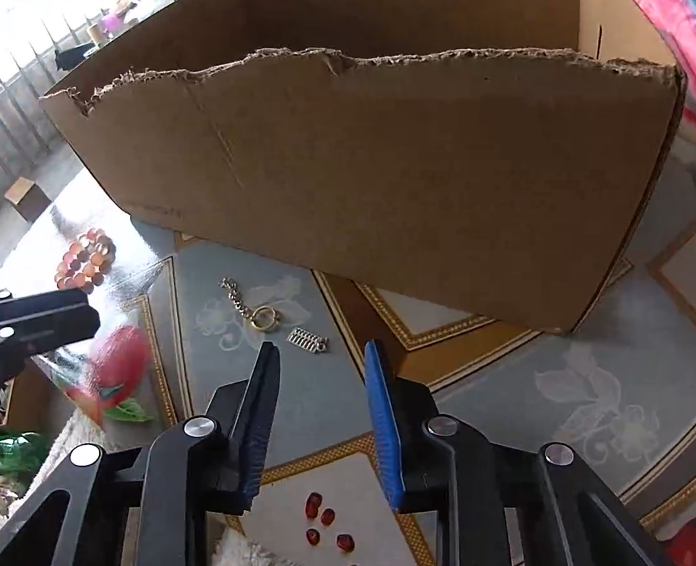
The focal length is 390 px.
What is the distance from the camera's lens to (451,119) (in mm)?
84

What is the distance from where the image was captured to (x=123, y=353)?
0.175m

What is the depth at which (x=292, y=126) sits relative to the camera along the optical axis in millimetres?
108

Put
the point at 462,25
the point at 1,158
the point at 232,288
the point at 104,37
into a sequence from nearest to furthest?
the point at 232,288 < the point at 462,25 < the point at 104,37 < the point at 1,158

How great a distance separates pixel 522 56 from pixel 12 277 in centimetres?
38.8

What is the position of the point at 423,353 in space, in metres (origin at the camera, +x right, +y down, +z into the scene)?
(0.030, 0.028, 0.151)

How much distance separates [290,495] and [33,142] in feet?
8.570

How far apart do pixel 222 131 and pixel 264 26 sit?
10.01 inches

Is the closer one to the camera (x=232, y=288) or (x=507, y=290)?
(x=507, y=290)

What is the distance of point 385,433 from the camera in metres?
0.080

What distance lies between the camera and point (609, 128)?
65 millimetres

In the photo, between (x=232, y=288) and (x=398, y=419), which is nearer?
(x=398, y=419)

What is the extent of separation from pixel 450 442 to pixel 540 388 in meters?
0.079

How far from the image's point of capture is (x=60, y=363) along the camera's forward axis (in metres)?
0.178

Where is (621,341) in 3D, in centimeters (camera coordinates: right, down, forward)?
(11.4, 2.6, 13.0)

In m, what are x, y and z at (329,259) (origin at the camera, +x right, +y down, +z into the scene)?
(-0.008, -0.010, 0.171)

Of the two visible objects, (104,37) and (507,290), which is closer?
(507,290)

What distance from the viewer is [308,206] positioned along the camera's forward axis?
14.3 cm

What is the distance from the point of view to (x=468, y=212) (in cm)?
11.0

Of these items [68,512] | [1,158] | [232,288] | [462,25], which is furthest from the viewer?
[1,158]

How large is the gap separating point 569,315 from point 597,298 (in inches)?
0.63

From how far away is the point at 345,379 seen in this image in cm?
15.1

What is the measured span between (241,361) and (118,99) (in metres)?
0.127
